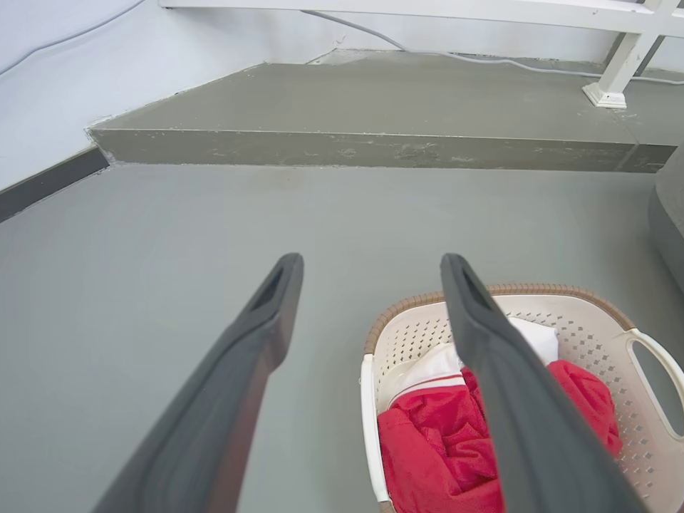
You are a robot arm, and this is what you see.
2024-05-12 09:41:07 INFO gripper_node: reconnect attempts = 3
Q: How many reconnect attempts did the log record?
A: 3 attempts
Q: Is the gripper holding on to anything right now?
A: No, its fingers are open with nothing held between them.
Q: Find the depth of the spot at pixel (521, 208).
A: ~60.3 centimetres
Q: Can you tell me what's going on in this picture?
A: Two dark gripper fingers reach over a grey floor, with a light-coloured laundry basket of red and white fabric at the lower right and a raised ledge and white railing behind.
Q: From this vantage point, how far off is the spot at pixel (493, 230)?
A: ~57.5 centimetres
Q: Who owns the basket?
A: The photo can't tell me who owns it.
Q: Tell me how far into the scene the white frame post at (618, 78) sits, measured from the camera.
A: ~63.5 centimetres
